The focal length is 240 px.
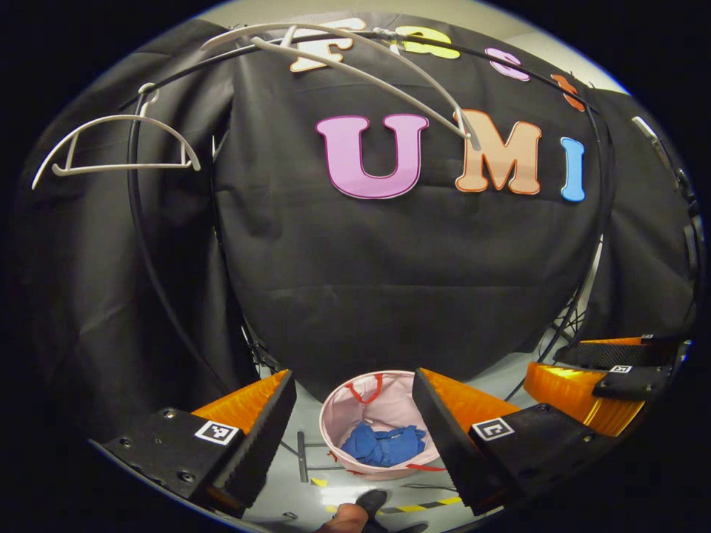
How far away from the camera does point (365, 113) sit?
19.59 inches

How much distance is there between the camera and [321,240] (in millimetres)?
641

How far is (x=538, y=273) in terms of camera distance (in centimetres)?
63.3

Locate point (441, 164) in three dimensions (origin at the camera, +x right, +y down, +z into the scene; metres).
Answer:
(0.227, -0.304, 0.540)

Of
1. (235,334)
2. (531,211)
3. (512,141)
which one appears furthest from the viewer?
(235,334)

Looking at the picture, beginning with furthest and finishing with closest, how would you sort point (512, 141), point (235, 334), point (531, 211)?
point (235, 334)
point (531, 211)
point (512, 141)

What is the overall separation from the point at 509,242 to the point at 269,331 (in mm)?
866

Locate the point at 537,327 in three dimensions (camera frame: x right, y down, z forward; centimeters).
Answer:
(73.3, 27.4, 71.6)

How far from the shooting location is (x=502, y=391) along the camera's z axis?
2.733ft

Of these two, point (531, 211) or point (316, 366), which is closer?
point (531, 211)

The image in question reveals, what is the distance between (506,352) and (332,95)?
1186 millimetres

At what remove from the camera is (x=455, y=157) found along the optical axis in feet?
1.73

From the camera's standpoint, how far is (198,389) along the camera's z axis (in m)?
0.56

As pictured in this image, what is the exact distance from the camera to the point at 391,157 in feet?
1.79

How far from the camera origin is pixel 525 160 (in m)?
0.50

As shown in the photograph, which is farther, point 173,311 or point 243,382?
point 243,382

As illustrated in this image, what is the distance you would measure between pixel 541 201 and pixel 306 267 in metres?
0.77

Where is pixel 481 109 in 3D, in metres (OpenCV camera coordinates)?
(0.359, -0.507, 0.453)

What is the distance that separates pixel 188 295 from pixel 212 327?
0.539 feet

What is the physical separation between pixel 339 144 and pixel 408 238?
13.38 inches

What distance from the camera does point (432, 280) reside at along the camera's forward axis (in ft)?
2.19

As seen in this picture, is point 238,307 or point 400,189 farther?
point 238,307

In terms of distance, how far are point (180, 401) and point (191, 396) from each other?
0.06 meters
